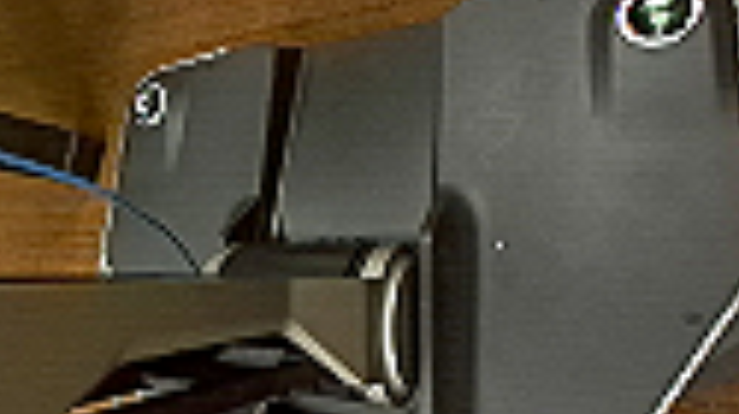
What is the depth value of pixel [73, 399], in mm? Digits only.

180

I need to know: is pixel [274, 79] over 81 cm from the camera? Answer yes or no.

no

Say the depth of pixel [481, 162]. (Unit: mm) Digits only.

453

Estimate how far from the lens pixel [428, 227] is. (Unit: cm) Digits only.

42.7

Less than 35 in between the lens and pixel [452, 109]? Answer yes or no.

yes

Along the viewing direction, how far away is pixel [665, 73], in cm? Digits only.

41.2

